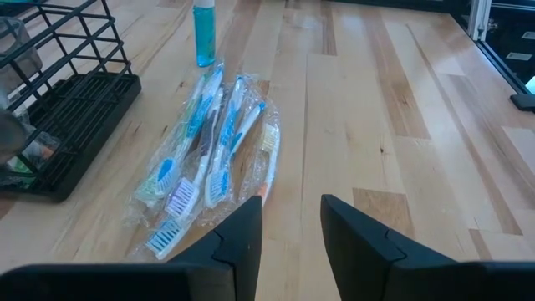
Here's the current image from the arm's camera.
How far ahead of the fingertips is the small blue bottle, measured along the gripper's pointing direction? Tell me briefly.
=> About 242 millimetres, forward only.
If the gripper were to line up with the small blue bottle, would it shift left or right? Tell me briefly.
=> Left, I think.
State the up/down offset of the small blue bottle from the gripper's pointing line in the gripper frame. Tell me briefly.
=> Approximately 87 millimetres up.
